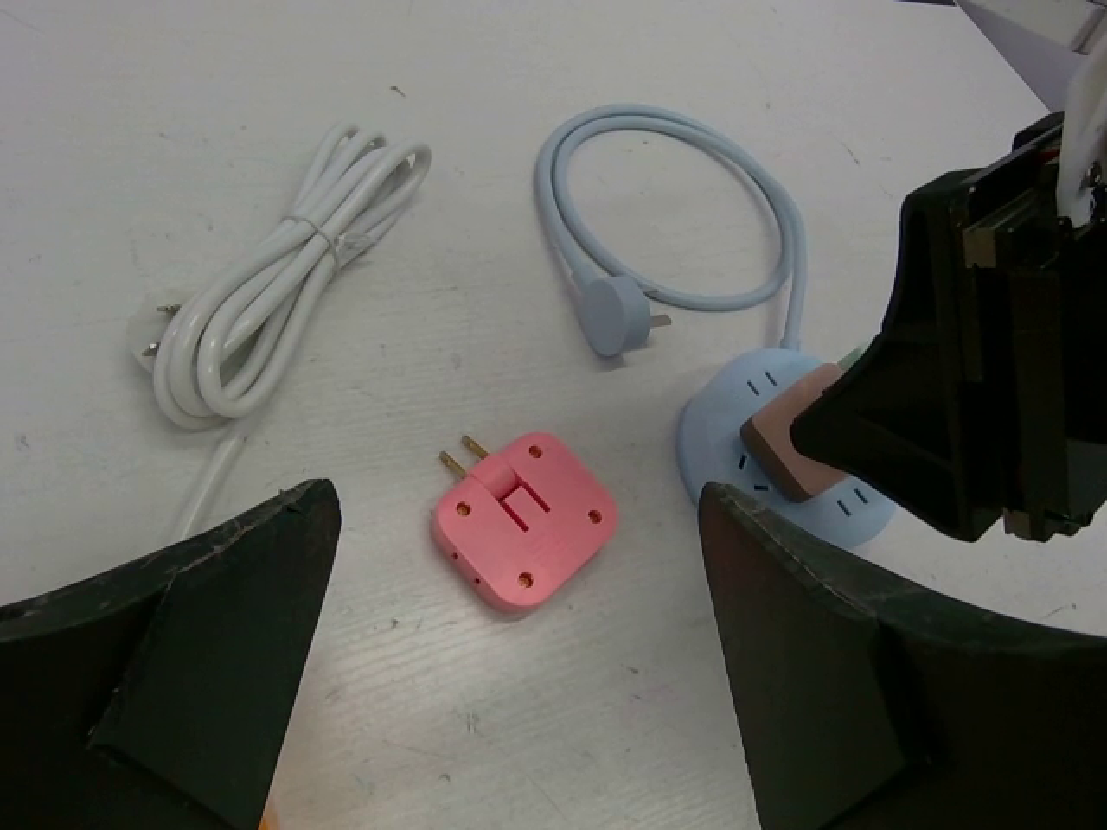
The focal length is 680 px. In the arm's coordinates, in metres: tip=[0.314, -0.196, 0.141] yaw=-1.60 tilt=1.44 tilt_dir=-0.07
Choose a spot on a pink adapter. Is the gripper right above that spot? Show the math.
Pink adapter: at (528, 514)
Going straight down, the gripper lands at: (427, 634)
Error right in the picture ≈ 0.034 m
Error up in the picture ≈ 0.044 m
Picture right, in the arm's axes = (cos(yaw), sin(yaw)) = (cos(-1.60), sin(-1.60)) = (-0.029, -1.000)
Picture up, in the arm's axes = (-sin(yaw), cos(yaw)) = (1.000, -0.029)
Move = error right × picture right + error up × picture up = 0.034 × (-0.029, -1.000) + 0.044 × (1.000, -0.029) = (0.043, -0.035) m
New position = tip + move = (0.314, -0.196) + (0.043, -0.035) = (0.357, -0.231) m
Length of the move = √(0.043² + (-0.035)²) = 0.055 m
Lined up (within 0.02 m)? 0.055 ≥ 0.02, so no
